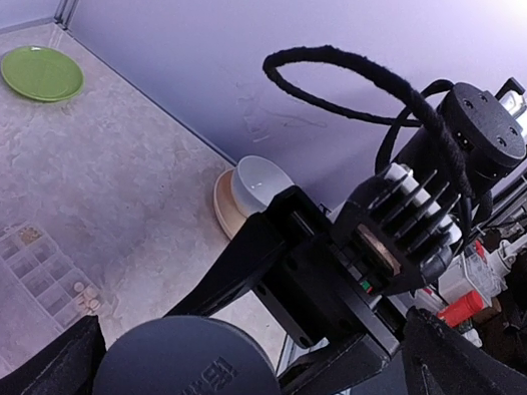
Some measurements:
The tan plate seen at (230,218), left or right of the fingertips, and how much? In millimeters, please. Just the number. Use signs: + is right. -29
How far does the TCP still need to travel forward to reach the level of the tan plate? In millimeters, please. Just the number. 377
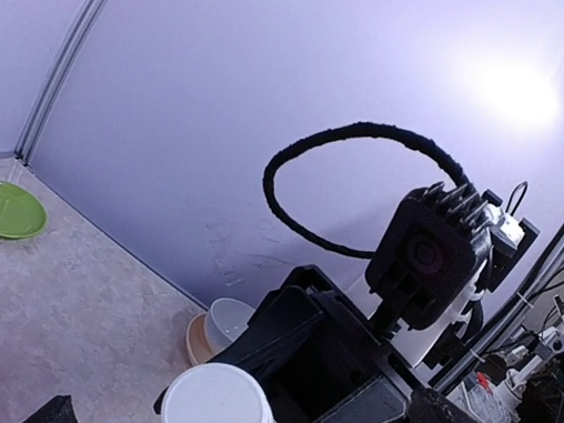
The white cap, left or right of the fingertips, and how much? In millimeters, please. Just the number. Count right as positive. -7
